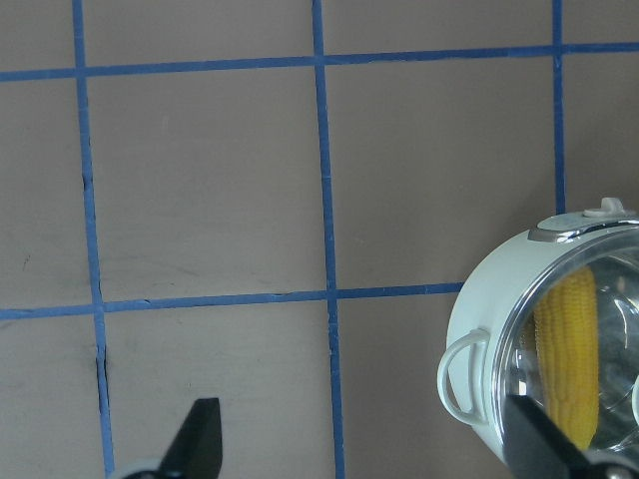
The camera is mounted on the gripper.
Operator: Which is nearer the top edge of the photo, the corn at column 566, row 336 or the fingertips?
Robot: The corn at column 566, row 336
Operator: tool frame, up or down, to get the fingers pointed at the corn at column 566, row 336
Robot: Down
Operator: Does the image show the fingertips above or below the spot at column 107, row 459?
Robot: Above
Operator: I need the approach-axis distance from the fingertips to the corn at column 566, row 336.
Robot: 226 mm
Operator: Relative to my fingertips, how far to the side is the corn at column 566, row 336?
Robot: Right 195 mm
